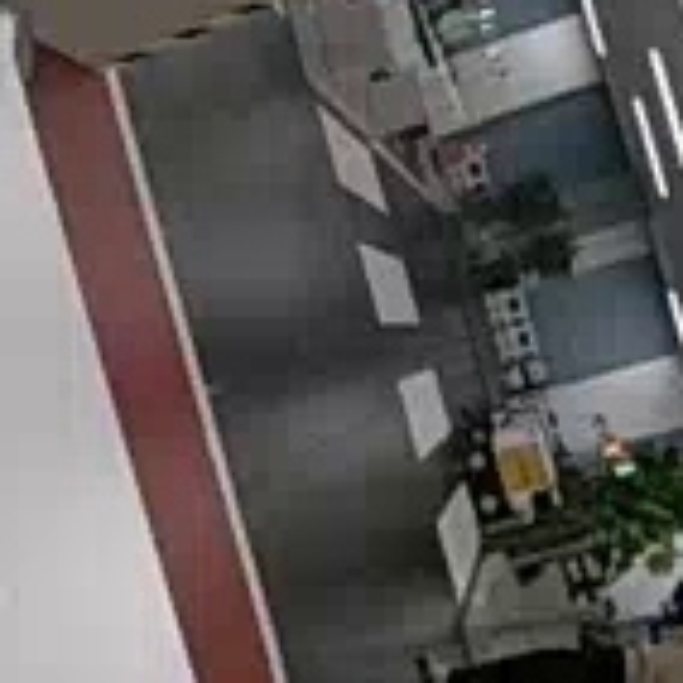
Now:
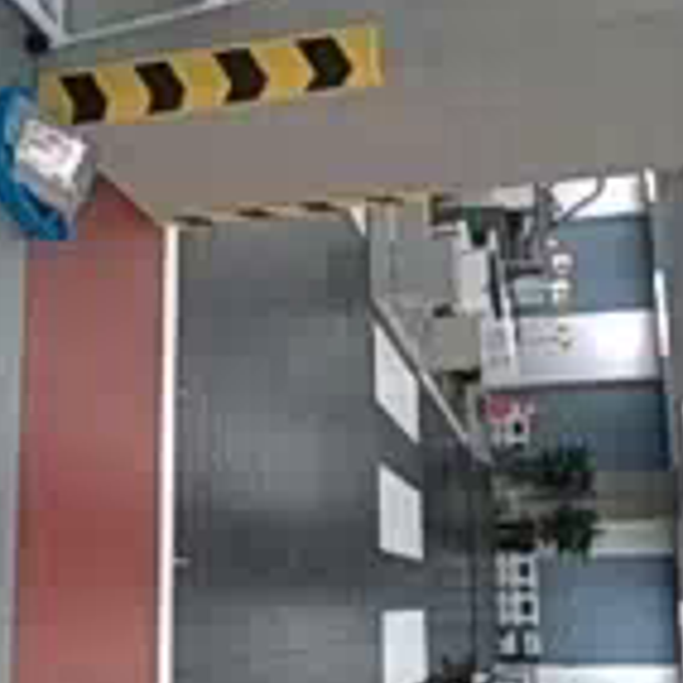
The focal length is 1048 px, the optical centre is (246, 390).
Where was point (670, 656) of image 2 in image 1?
[669, 347]
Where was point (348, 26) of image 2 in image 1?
out of view
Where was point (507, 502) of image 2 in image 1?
[483, 244]
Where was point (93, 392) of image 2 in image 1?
[90, 254]
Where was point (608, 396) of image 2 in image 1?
[555, 113]
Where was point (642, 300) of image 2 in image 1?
[568, 6]
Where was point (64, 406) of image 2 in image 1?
hidden
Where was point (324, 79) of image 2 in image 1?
out of view
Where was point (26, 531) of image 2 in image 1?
hidden
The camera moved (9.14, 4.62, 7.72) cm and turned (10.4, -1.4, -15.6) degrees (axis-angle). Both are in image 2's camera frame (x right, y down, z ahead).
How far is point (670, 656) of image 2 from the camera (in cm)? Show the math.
Match in image 1: (669, 347)
Lens distortion: small
With the camera's turn undone = (669, 347) rotated by (-10.4, 1.4, 15.6) degrees = (677, 660)
Shift in x = 677 - 670 = 7 px, too small to triangulate
Depth by eye: about 1297.0 cm
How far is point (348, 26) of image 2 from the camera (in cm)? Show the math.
Match in image 1: out of view, so can't triangulate
Depth by eye: about 220.9 cm
